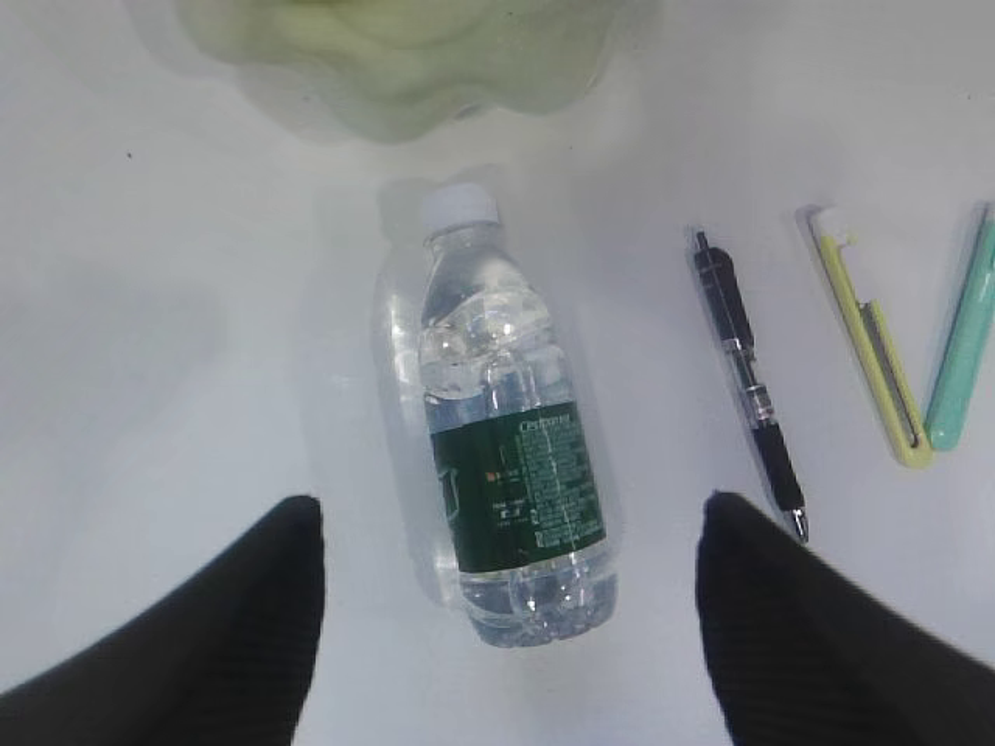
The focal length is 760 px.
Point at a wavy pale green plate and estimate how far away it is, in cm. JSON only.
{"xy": [406, 64], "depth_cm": 34.9}
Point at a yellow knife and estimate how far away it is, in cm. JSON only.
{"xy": [871, 333], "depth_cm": 36.2}
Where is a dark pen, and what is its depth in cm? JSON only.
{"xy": [750, 381], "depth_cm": 34.5}
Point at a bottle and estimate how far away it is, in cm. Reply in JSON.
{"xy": [498, 421], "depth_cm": 27.7}
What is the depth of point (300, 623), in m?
0.107
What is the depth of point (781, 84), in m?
0.378
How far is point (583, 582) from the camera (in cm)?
27.6
